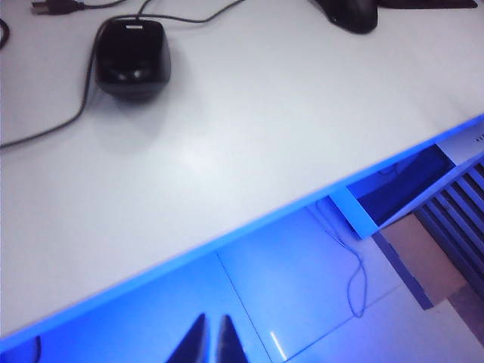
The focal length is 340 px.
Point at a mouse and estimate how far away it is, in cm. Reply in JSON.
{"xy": [131, 56], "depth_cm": 26.3}
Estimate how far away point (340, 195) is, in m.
1.128
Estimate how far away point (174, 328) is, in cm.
88.2
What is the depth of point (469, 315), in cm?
109.2
